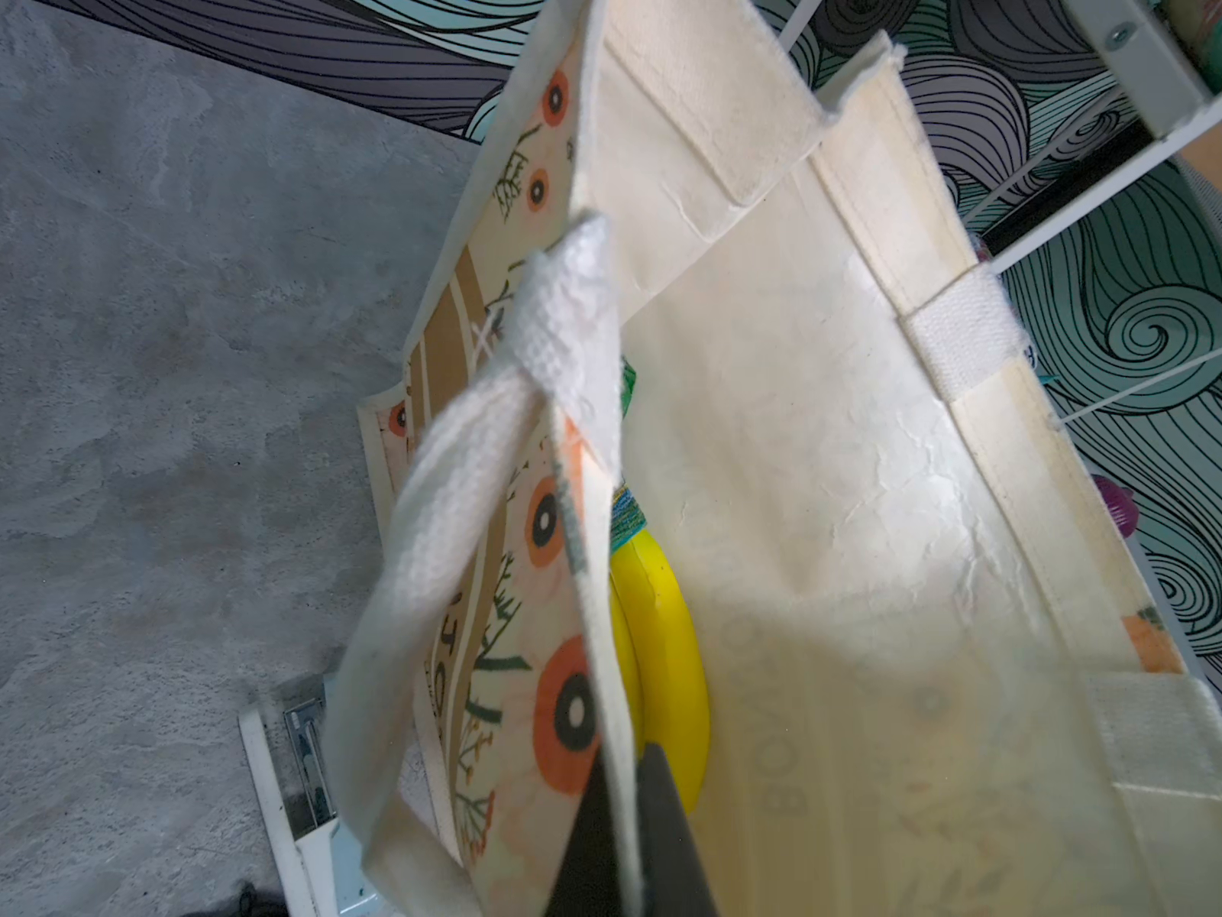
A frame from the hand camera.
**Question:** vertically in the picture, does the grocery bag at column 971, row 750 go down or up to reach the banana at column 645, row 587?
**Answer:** Up.

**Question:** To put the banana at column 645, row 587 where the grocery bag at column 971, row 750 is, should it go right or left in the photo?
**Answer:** Right.

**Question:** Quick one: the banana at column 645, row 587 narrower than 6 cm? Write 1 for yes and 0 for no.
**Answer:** 1

